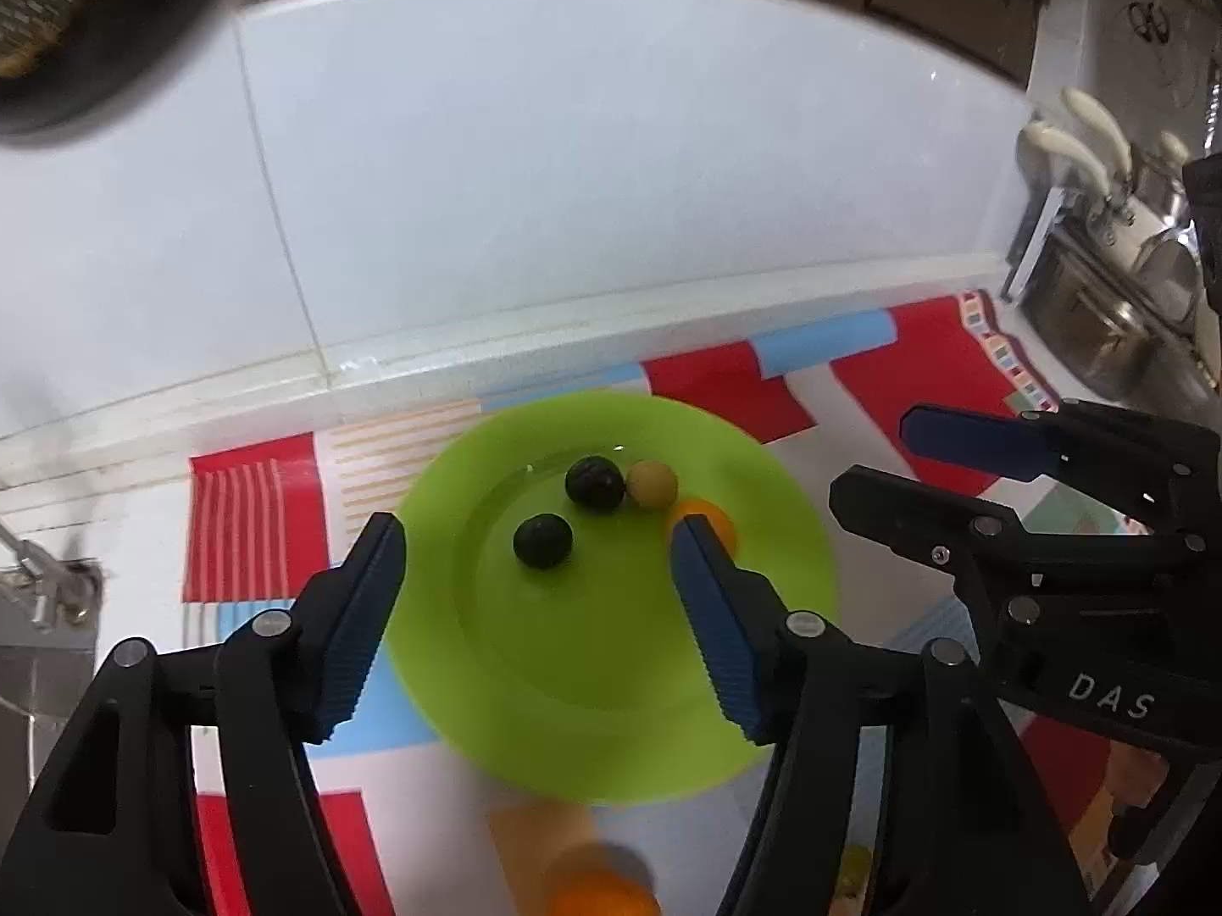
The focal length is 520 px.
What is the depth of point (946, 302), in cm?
38.6
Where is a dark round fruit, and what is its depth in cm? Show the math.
Position in the image: (541, 542)
Edges: (513, 541), (571, 541)
Size in pixels = 571 - 513 = 58 px
Real size ≈ 2.7 cm
Depth = focal length × real size / size in pixels = 520 × 2.7 / 58 = 24.2 cm
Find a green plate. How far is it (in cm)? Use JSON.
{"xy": [569, 680], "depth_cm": 20.1}
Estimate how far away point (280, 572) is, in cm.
23.7
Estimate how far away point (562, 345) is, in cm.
30.7
